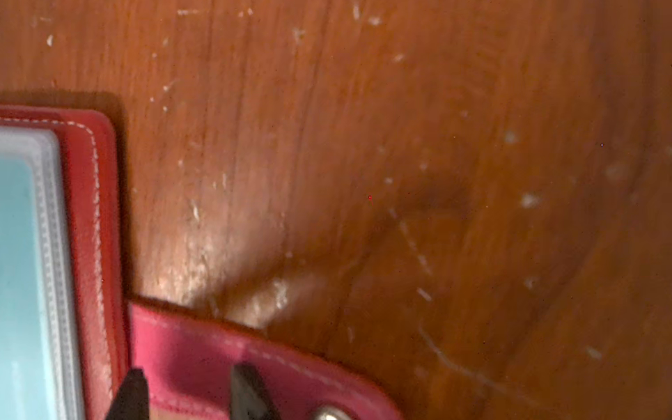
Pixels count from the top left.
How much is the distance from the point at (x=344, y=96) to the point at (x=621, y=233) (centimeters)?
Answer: Roughly 4.2 centimeters.
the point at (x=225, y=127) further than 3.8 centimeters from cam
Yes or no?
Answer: Yes.
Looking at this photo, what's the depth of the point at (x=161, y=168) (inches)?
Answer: Roughly 3.6 inches.
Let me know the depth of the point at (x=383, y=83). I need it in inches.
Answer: Roughly 3.1 inches.
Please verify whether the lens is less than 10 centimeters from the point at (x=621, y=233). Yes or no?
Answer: Yes.
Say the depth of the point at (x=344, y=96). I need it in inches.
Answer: Roughly 3.2 inches.
